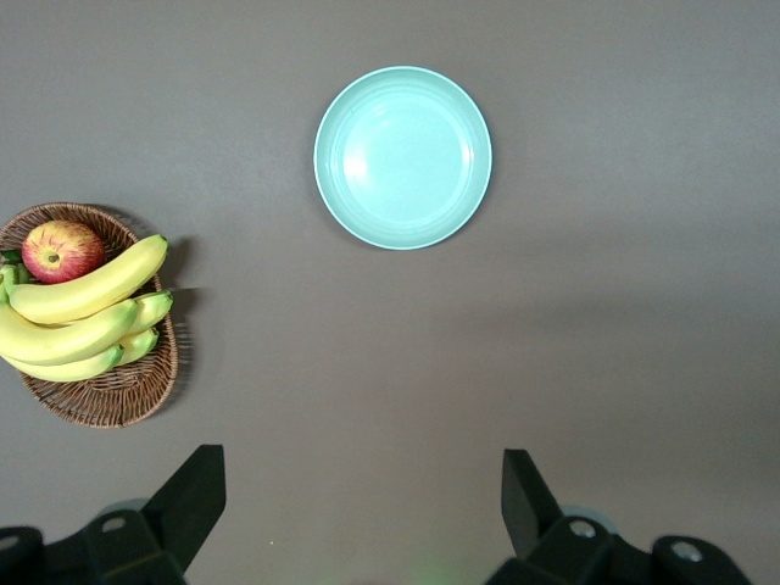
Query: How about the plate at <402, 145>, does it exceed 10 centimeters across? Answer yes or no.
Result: yes
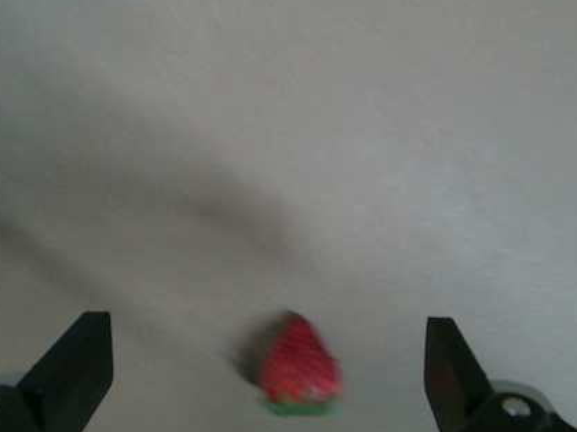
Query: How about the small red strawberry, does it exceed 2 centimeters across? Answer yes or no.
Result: yes
